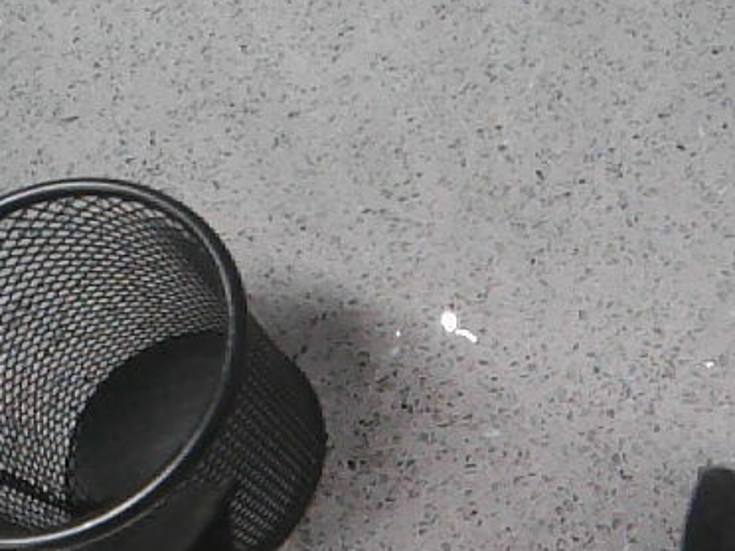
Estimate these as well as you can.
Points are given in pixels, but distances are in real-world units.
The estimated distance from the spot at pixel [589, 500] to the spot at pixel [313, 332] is 10.4 cm.
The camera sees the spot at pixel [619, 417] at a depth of 29.2 cm.
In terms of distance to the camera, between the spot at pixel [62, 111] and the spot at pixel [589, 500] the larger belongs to the spot at pixel [62, 111].
